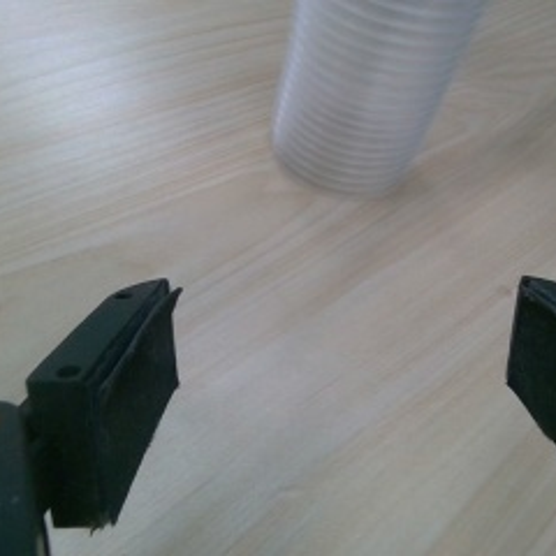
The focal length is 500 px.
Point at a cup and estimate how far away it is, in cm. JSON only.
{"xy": [374, 49], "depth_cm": 17.4}
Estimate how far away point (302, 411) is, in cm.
17.0
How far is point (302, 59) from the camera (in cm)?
19.4
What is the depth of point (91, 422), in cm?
6.6
